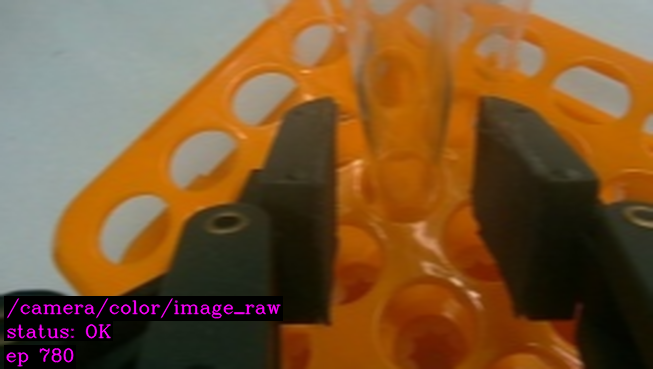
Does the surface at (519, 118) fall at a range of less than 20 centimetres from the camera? Yes.
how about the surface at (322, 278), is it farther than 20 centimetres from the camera No.
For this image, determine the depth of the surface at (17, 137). About 21.2 centimetres.
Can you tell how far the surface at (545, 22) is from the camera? About 12.7 centimetres.
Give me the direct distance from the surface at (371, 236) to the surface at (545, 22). About 7.4 centimetres.
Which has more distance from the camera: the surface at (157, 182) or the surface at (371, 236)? The surface at (157, 182).
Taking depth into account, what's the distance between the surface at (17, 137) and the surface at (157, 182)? About 11.9 centimetres.
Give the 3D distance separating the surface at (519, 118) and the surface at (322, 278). About 4.2 centimetres.
